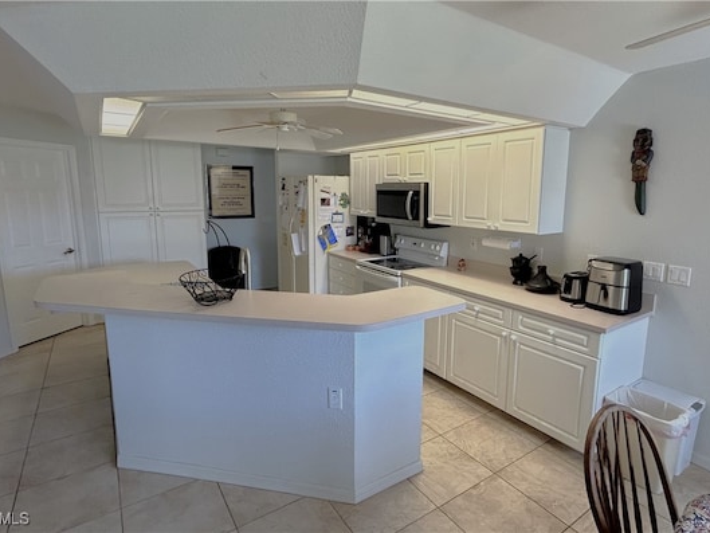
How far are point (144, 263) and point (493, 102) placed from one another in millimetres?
3266

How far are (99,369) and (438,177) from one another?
11.2 feet

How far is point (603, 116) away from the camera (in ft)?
9.02

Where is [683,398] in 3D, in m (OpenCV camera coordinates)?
(1.98, 0.79, 2.44)

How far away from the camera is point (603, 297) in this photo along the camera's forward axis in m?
2.51

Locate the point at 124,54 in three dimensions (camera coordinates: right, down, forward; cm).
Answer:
(-100, -92, 187)

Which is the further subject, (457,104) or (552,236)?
(552,236)

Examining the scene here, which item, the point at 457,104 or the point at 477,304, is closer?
the point at 457,104

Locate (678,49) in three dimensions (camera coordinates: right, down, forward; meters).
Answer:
(1.72, -1.15, 2.15)

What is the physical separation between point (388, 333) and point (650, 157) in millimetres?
1966

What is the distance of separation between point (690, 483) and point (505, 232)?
204 centimetres

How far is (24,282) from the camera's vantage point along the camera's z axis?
4.24 meters

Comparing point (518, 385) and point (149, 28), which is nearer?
point (149, 28)

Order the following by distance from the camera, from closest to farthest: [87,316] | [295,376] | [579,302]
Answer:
[295,376], [579,302], [87,316]

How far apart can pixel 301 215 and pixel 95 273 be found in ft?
7.37

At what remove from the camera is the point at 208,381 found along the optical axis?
2287 millimetres

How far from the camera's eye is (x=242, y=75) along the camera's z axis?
191cm

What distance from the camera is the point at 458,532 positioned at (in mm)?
1986

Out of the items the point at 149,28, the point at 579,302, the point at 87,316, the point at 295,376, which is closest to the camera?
the point at 149,28

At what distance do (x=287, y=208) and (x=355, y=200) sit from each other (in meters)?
0.90

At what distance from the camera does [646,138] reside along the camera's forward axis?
2.50 meters

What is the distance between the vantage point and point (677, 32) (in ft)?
5.58

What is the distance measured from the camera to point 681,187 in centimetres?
242
